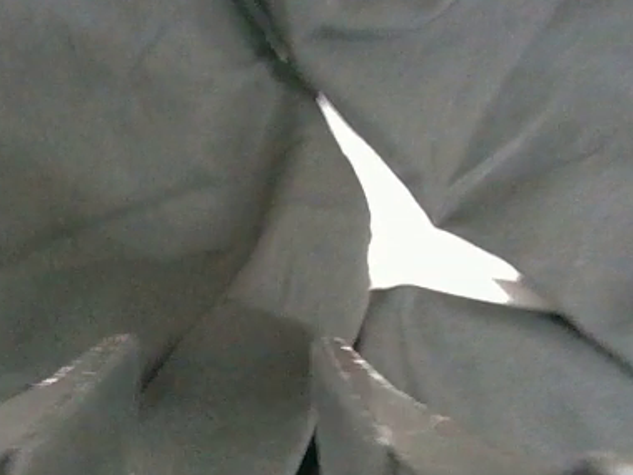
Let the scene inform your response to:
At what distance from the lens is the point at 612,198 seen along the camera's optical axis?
21.0 cm

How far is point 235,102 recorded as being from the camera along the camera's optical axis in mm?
196

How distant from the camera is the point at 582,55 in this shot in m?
0.204

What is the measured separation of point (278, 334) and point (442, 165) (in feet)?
0.237

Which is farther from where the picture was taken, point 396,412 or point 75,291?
point 75,291

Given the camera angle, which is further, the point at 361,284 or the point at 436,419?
the point at 361,284

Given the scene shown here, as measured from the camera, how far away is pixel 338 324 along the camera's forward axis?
194 millimetres

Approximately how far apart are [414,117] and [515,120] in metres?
0.031

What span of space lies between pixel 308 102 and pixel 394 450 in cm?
14.0

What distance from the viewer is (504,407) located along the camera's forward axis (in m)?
0.209

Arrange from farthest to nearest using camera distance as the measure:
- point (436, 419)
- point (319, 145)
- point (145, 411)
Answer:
point (319, 145), point (145, 411), point (436, 419)

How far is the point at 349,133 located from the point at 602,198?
0.081 meters

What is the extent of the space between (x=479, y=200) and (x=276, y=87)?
0.235 ft

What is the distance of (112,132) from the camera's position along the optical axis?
0.618ft

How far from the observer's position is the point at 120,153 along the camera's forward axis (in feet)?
0.619

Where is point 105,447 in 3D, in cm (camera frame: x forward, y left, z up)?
(11.1, 3.8, -3.7)

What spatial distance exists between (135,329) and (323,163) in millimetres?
75

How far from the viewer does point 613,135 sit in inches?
8.21

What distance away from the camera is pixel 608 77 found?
20.5 centimetres

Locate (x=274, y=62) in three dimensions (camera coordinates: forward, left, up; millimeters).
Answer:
(199, 13, 52)

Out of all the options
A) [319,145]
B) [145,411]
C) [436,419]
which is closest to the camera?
[436,419]

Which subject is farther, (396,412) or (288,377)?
(288,377)

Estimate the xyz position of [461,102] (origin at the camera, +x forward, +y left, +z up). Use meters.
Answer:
(0.200, -0.042, 0.040)
